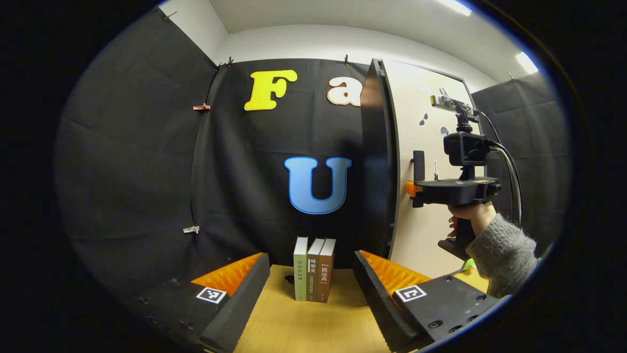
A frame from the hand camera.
Which one's nearer, the point at (222, 72) or the point at (172, 111)?
Answer: The point at (172, 111).
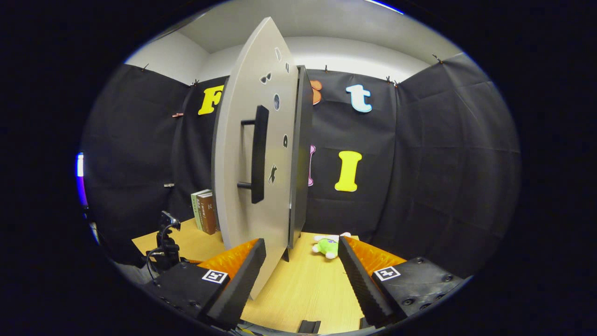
Which one's nearer, the door near (247, 154) or the point at (190, 216)?
Answer: The door near (247, 154).
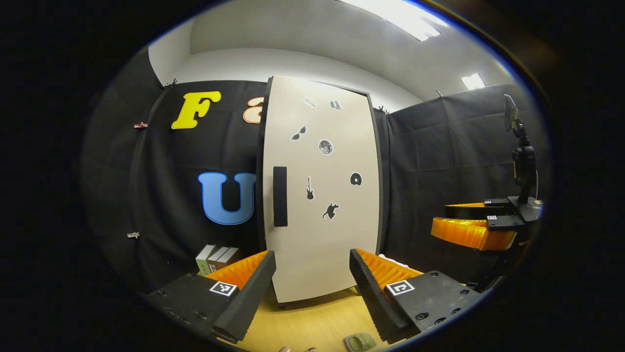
Which one's nearer, the point at (435, 208) or the point at (397, 127)?
Answer: The point at (435, 208).
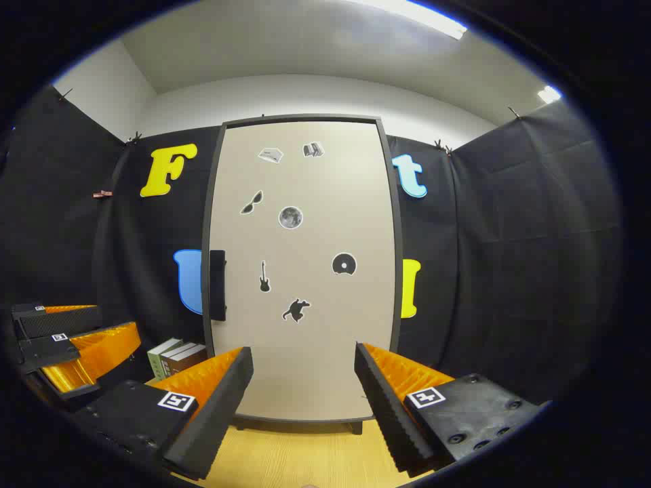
Which one's nearer, the tall beige cabinet near (300, 264) or the point at (135, 160)?
Answer: The tall beige cabinet near (300, 264).
